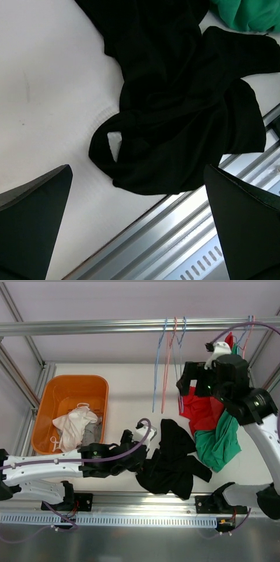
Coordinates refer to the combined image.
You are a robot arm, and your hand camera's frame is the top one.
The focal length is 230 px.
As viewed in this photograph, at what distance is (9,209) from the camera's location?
0.263 feet

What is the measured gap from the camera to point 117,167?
286 mm

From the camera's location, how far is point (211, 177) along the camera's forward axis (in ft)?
0.45

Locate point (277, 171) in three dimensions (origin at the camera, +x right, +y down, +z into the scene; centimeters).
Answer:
(21.1, 4.9, 34.8)

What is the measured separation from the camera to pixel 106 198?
320 mm

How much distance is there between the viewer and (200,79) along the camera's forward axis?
287mm

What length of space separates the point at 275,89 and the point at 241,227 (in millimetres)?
328

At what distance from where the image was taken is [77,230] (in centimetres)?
31.4

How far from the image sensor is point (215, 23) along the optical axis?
347mm

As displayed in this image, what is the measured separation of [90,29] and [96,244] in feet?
0.99

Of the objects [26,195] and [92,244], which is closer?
[26,195]

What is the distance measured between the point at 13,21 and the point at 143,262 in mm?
382

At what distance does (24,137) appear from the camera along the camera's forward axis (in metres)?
0.31

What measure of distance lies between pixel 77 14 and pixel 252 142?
0.30 m

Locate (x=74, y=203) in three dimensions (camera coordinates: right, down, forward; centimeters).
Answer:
(-9.1, 8.8, 31.5)

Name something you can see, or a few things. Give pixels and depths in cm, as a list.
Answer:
- table [22,70]: 31.3 cm

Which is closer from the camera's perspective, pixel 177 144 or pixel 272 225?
pixel 272 225
